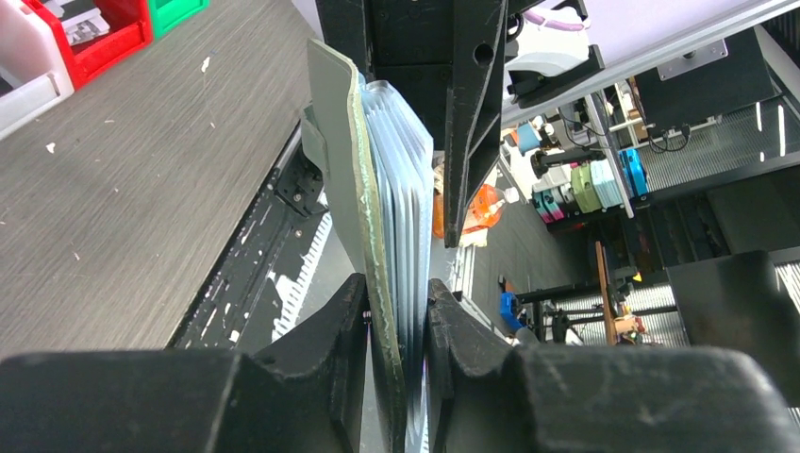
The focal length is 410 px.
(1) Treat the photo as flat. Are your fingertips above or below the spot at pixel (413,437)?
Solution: above
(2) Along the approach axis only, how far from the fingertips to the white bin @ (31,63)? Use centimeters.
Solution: 25.4 cm
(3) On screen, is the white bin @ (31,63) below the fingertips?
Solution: no
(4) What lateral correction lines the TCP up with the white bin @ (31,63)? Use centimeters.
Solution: left 31.8 cm
